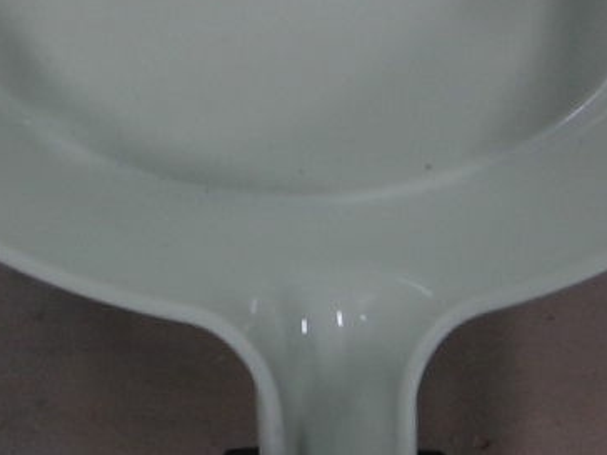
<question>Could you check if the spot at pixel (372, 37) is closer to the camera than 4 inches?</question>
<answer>No</answer>
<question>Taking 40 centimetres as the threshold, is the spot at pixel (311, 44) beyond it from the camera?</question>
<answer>No</answer>
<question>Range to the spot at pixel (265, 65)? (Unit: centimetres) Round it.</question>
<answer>19 centimetres</answer>
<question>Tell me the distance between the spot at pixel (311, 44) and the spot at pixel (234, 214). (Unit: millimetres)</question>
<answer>48 millimetres</answer>
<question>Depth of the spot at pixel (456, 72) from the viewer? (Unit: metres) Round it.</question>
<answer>0.20 metres</answer>
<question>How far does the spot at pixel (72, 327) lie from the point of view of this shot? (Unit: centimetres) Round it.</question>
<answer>21 centimetres</answer>
